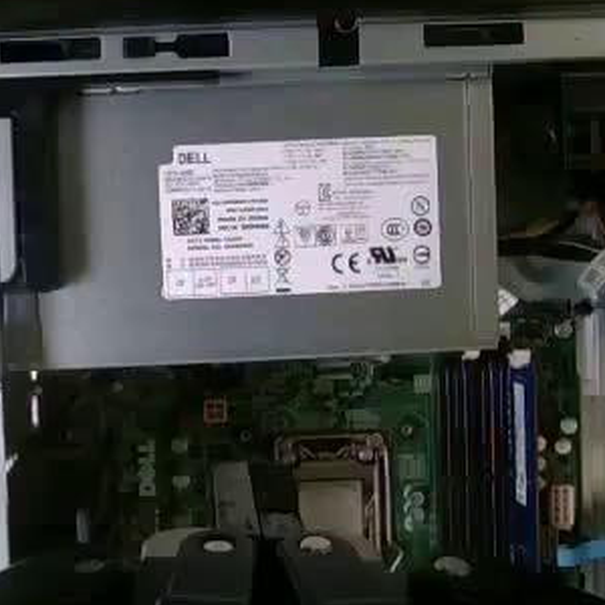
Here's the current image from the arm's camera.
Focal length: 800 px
Query: How far apart are the green motherboard at (188, 436) and the power supply at (289, 214) in real space, point to point? No need to be exact. Use a full sentence.
Result: As the crow flies, the green motherboard to the power supply is 7 in.
Query: For the power supply and the green motherboard, whose distance to the camera is larger? Use a full sentence.
Result: In this photo, of the power supply and the green motherboard, the more distant one is the green motherboard.
Query: What is the maximum extent of the power supply? No need to be exact. Use a full sentence.
Result: The estimate for the length of the power supply is 5 in.
Query: Please work out how wide the power supply is. No need to be exact. Use a full sentence.
Result: The breadth of the power supply is about 3 in.
